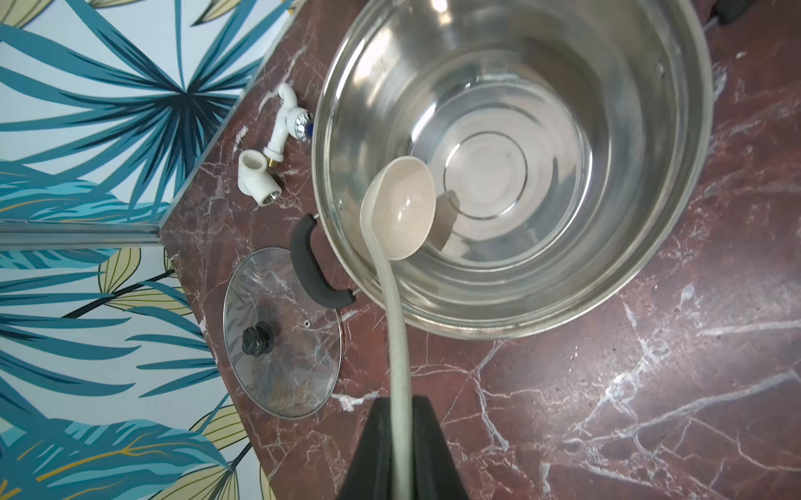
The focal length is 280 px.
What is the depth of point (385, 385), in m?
0.362
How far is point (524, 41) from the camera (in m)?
0.238
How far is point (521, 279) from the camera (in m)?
0.248
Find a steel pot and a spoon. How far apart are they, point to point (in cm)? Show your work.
Steel pot: at (549, 103), depth ≈ 27.0 cm
Spoon: at (396, 216), depth ≈ 25.9 cm
Offset across the image ≈ 17.9 cm
Depth offset = 27.0 − 25.9 = 1.1 cm
Distance = √(offset across the image² + depth offset²) = √(17.9² + 1.1²) = 17.9 cm
